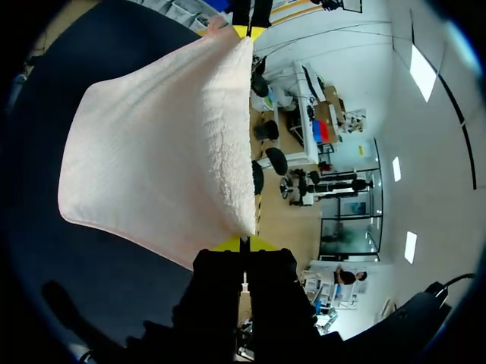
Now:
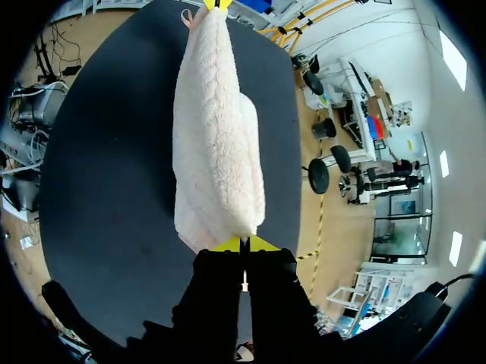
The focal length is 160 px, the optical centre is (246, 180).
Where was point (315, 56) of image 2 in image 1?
[264, 58]
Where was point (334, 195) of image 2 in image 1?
[274, 196]
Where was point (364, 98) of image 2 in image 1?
[312, 102]
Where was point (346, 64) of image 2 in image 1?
[299, 68]
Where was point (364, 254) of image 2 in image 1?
[312, 253]
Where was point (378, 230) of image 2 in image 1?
[326, 230]
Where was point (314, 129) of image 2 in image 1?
[255, 130]
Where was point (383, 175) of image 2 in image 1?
[328, 178]
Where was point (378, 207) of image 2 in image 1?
[325, 208]
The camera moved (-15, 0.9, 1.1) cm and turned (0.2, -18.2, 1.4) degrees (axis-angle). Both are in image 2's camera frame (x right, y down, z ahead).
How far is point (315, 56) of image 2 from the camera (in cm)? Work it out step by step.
In image 1: (264, 58)
Lens distortion: too large to triangulate
Estimated depth ≈ 104.1 cm
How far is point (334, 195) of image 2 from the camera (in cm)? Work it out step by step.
In image 1: (274, 196)
Lens distortion: too large to triangulate
Estimated depth ≈ 204.7 cm
